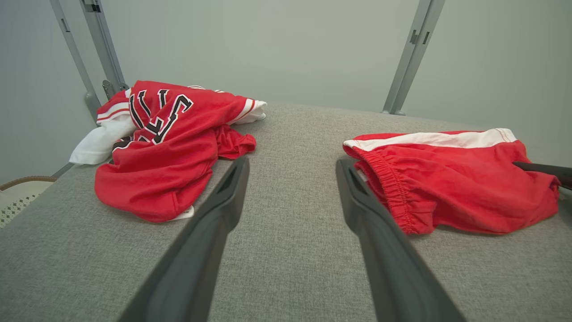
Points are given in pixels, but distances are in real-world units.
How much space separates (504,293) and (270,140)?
0.958 feet

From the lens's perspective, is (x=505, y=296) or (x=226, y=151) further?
(x=226, y=151)

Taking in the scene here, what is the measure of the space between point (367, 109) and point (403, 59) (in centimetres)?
18.4

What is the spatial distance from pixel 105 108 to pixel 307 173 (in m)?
0.318

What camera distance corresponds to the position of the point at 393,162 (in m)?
0.221

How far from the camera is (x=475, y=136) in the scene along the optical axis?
1.129ft

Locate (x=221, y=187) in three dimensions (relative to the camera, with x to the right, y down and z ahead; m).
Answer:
(-0.025, 0.013, 0.086)

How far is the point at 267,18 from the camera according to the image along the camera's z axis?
625 millimetres

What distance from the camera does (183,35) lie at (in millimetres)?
672

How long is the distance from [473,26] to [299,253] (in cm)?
79.6

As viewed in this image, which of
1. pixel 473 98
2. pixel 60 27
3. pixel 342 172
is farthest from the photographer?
pixel 473 98

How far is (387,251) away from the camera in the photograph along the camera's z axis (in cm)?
6.2

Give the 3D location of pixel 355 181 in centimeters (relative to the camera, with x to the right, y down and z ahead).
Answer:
(2.8, 1.1, 8.8)

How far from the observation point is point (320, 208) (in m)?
0.229

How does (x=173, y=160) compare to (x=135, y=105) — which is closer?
(x=173, y=160)

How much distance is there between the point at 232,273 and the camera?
0.178 metres

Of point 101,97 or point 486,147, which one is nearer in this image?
point 486,147

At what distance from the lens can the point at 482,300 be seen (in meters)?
0.170

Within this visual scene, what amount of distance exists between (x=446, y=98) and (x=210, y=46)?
2.604 ft

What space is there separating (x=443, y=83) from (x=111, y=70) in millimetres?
1126

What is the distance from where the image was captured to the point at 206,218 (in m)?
0.072

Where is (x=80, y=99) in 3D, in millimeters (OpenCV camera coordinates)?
(-642, -171, 655)

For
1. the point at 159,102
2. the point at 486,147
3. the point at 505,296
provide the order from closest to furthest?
the point at 505,296, the point at 159,102, the point at 486,147
